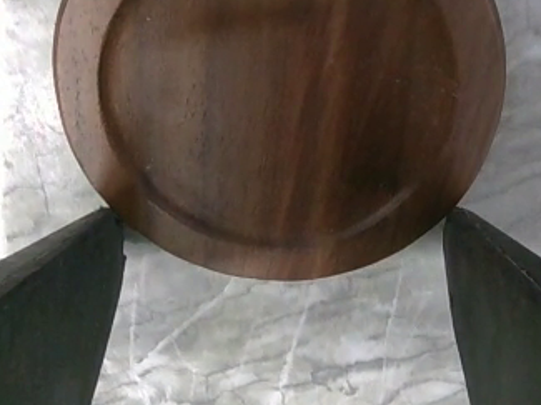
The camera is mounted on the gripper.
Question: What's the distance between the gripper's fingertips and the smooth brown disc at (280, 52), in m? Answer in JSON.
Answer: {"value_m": 0.042}

